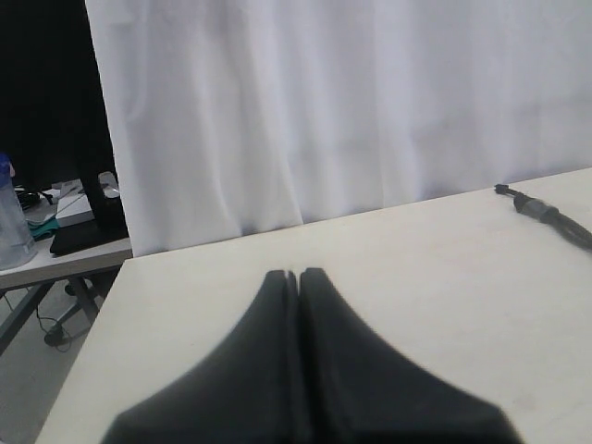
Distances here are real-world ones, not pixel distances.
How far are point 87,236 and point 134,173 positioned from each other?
0.832 ft

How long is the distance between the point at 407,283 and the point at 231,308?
21.0 cm

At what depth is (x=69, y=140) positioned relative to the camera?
2.632ft

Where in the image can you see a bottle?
(10, 228)

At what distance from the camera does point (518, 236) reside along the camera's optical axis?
59.2 centimetres

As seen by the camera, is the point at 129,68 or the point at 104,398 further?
the point at 129,68

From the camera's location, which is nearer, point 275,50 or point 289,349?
point 289,349

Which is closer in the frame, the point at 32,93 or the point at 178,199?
the point at 178,199

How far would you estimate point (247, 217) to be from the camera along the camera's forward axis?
72.0 cm

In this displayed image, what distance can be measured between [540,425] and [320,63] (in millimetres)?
497

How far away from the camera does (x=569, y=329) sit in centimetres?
42.3

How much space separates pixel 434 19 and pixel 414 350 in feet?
1.51

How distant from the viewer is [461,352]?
1.374ft

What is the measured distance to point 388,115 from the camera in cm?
68.4

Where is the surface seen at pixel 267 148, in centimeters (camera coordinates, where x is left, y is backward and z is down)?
(3.9, -66.4, -7.8)

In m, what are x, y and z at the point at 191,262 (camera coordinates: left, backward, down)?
(0.154, -0.677, 0.090)

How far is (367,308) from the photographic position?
0.50m

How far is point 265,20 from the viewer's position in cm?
61.0
